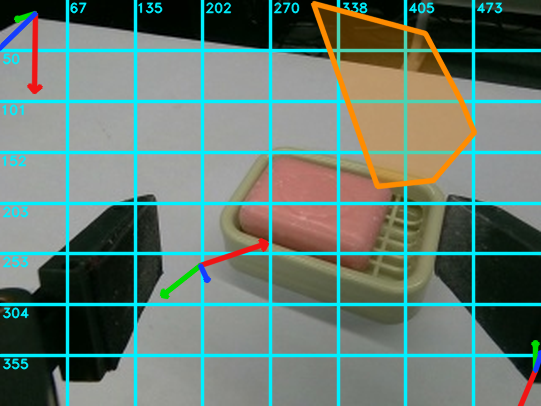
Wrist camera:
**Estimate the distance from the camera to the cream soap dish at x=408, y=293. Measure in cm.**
18.1 centimeters

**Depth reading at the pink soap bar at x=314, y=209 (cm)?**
20.3 centimeters

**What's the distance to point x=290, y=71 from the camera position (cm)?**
37.8 centimeters

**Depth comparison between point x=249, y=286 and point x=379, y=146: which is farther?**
point x=379, y=146

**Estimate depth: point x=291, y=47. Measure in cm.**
169.0 centimeters

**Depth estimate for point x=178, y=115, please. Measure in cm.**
34.8 centimeters

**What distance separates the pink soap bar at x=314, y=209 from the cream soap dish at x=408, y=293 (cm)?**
6.4 centimeters

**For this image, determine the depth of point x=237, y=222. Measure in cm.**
22.3 centimeters

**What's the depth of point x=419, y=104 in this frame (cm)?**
32.3 centimeters

